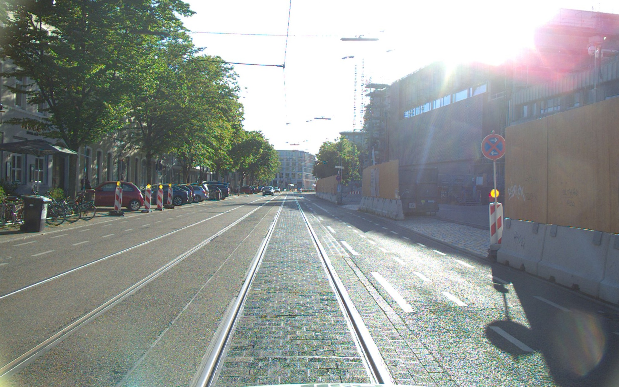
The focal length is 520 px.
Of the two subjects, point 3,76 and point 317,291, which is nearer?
point 317,291

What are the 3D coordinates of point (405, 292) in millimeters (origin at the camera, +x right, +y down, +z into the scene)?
(1376, 1480, 7912)

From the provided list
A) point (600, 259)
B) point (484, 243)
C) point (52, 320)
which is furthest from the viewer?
point (484, 243)

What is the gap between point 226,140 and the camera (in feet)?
184

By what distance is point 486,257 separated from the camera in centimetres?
1301

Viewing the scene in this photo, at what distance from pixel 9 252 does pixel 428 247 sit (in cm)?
1044

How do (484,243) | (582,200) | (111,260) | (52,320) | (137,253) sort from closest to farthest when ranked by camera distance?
1. (52,320)
2. (582,200)
3. (111,260)
4. (137,253)
5. (484,243)

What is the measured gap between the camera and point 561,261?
955cm

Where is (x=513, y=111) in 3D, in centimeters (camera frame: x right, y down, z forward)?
(2138, -812, 5597)

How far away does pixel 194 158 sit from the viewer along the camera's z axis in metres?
47.1

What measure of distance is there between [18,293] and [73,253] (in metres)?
4.61

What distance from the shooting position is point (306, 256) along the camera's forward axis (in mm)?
11510

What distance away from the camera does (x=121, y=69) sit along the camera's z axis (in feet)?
72.4

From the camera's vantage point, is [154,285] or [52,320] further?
[154,285]

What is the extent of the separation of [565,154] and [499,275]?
8.18 ft

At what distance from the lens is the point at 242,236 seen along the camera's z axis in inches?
604

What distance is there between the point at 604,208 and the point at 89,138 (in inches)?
834

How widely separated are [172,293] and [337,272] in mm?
3240

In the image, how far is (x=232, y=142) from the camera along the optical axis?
59.3 meters

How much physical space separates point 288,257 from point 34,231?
934 cm

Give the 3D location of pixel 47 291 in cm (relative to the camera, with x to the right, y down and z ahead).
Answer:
(-365, 132, 712)

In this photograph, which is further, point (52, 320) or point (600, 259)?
point (600, 259)

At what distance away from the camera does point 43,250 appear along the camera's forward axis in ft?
39.3
